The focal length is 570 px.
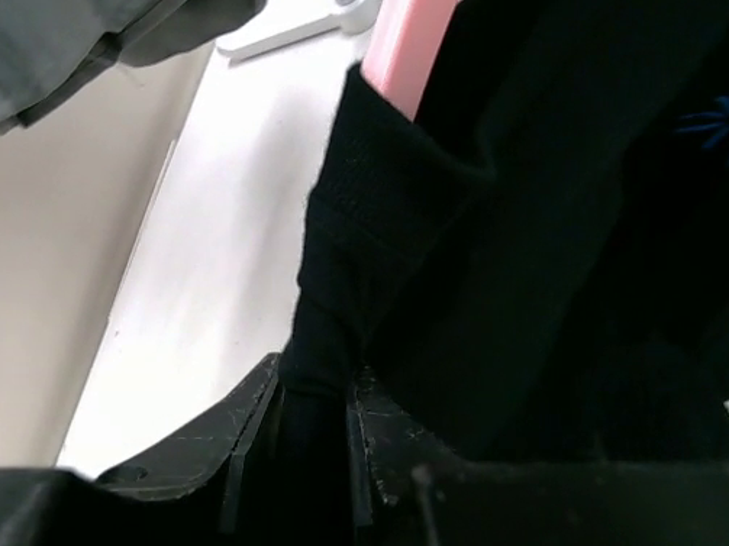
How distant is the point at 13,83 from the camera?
0.945 feet

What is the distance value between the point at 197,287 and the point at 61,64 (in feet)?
1.071

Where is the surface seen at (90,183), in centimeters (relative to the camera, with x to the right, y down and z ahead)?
(-31.2, -10.2, 63.4)

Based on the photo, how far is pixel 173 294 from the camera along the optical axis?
607 mm

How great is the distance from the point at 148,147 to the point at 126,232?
0.109m

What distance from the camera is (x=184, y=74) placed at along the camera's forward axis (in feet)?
2.358

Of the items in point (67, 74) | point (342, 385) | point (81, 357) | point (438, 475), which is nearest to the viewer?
point (438, 475)

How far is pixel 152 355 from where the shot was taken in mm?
591

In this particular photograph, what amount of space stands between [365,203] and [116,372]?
586mm

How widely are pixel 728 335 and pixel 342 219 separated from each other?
0.936 ft

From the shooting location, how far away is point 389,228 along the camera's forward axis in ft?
0.382

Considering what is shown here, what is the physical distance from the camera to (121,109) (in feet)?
2.146

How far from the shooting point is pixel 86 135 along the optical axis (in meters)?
0.622

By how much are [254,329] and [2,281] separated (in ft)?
0.912

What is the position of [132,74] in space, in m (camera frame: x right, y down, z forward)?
(-0.271, -0.232, 0.660)

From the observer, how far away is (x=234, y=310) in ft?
1.812

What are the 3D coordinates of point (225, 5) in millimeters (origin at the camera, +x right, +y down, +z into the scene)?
(-83, -160, 342)

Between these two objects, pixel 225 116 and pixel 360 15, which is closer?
pixel 360 15

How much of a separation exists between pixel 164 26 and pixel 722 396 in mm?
378

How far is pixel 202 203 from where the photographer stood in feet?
2.080

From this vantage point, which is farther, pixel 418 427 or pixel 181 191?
pixel 181 191

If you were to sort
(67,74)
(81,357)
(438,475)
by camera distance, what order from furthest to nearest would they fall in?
(81,357)
(67,74)
(438,475)

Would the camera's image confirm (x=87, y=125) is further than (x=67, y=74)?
Yes
